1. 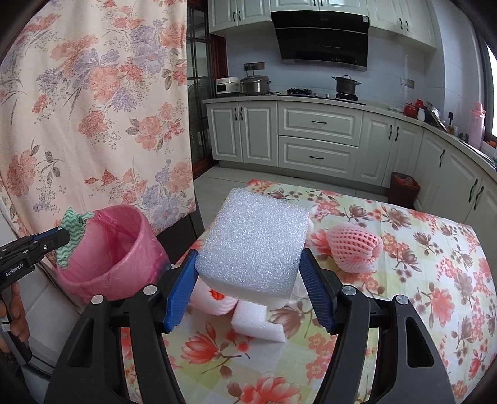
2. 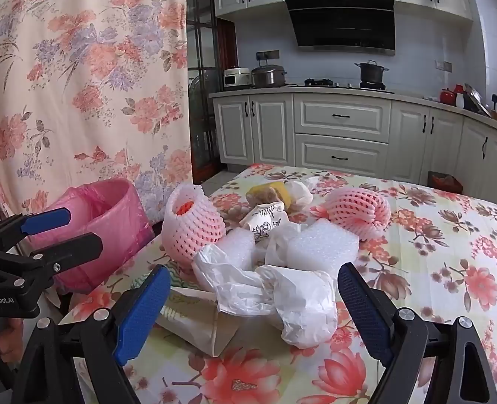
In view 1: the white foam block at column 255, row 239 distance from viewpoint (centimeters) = 11.6
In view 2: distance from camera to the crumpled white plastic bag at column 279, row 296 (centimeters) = 18.4
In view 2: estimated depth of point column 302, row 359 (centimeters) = 17.4
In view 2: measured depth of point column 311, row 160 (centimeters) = 177.1
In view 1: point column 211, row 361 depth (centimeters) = 19.0
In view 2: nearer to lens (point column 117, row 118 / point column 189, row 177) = point column 117, row 118
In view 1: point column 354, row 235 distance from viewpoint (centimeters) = 27.0
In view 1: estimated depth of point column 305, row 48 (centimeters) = 136.2
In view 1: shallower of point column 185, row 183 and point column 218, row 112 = point column 185, row 183
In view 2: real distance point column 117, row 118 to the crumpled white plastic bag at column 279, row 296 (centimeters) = 60.3
